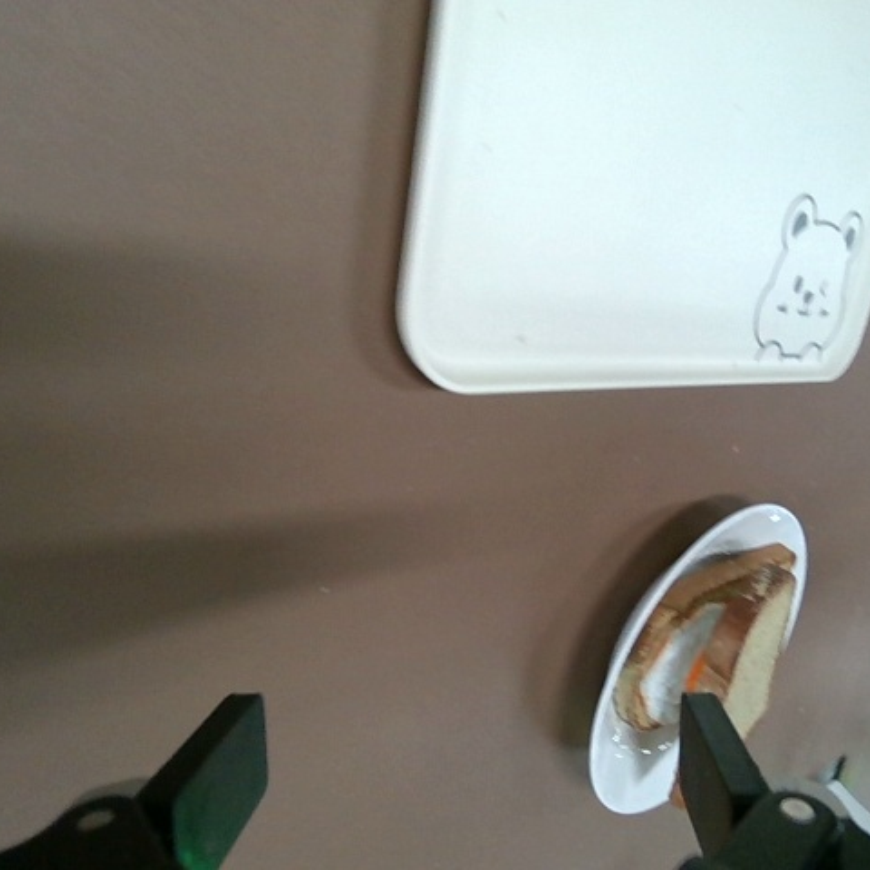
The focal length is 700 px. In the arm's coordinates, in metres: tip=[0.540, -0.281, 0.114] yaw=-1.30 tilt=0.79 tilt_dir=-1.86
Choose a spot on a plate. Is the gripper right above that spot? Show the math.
Plate: at (631, 762)
Spot straight below the gripper: (269, 507)
Error right in the picture: about 0.189 m
Error up in the picture: about -0.270 m
Picture right, in the arm's axes = (cos(yaw), sin(yaw)) = (cos(-1.30), sin(-1.30)) = (0.267, -0.964)
Picture up, in the arm's axes = (-sin(yaw), cos(yaw)) = (0.964, 0.267)
Move = error right * picture right + error up * picture up = 0.189 * (0.267, -0.964) + (-0.270) * (0.964, 0.267) = (-0.210, -0.254) m
Target = tip + move = (0.540, -0.281) + (-0.210, -0.254) = (0.330, -0.535) m
Length of the move = sqrt((-0.210)^2 + (-0.254)^2) = 0.330 m
Lined up (within 0.02 m)? 0.330 >= 0.02, so no
